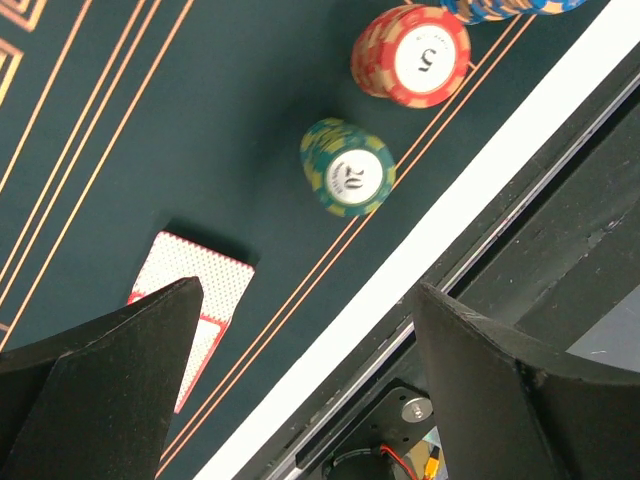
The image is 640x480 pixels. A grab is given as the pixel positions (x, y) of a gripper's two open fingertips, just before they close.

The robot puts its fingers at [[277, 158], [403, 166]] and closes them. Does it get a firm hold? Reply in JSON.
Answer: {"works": true}

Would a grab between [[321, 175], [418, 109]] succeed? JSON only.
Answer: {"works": false, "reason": "finger_hits_object"}

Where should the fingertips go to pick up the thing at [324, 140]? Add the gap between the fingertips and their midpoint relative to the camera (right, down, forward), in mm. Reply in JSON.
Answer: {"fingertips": [[298, 197], [388, 124]], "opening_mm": 62, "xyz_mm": [13, -45, 213]}

